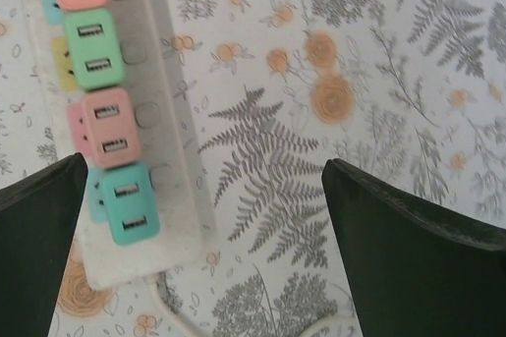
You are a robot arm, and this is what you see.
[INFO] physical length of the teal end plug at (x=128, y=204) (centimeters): 4.0
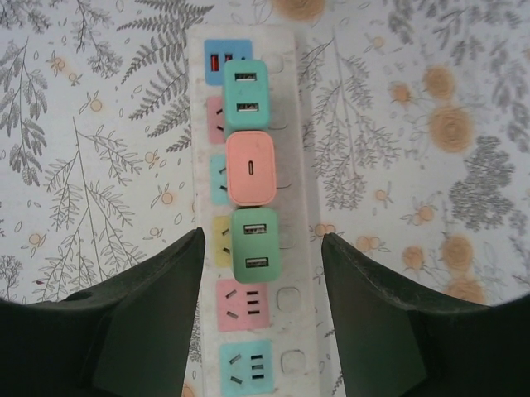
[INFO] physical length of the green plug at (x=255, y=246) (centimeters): 3.9
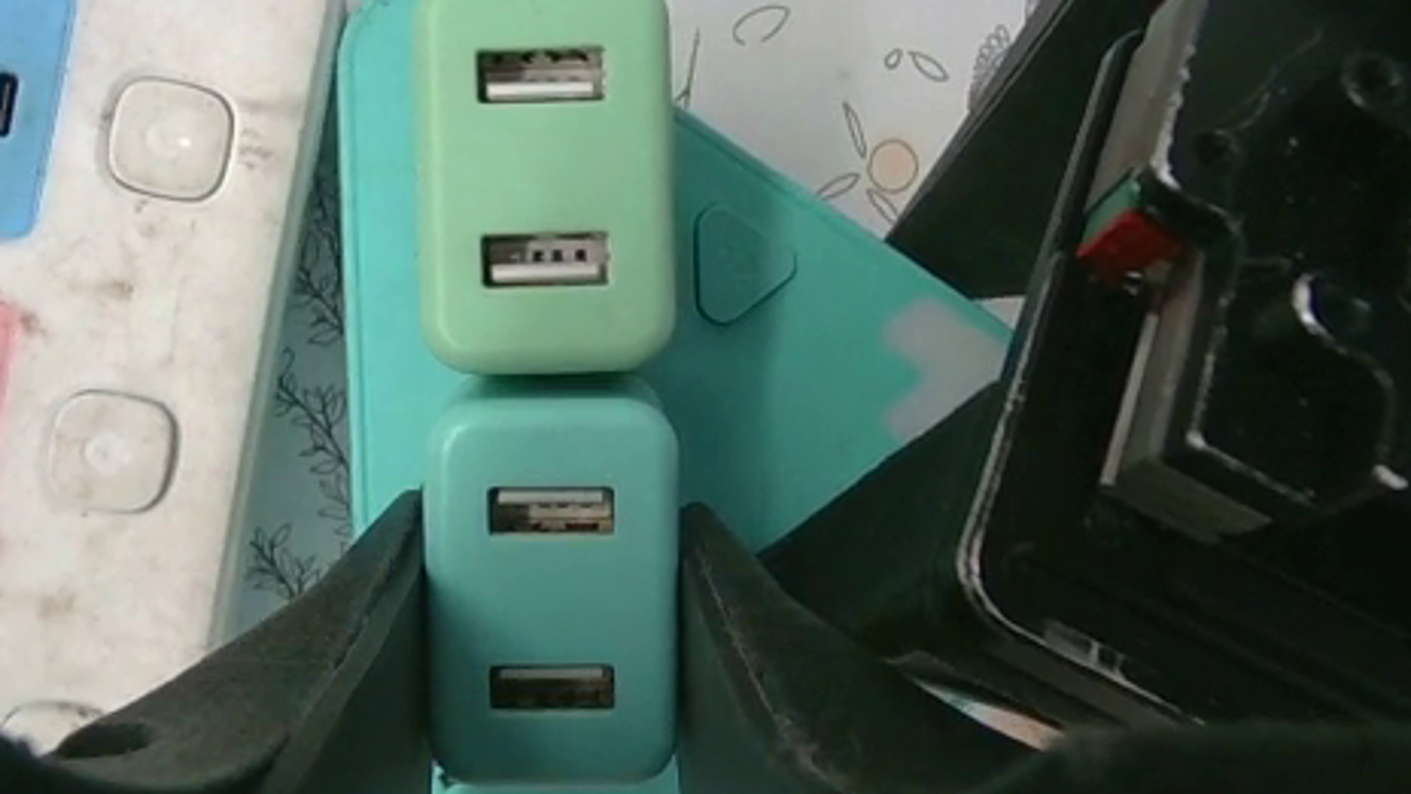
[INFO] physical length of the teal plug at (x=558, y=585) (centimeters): 4.0
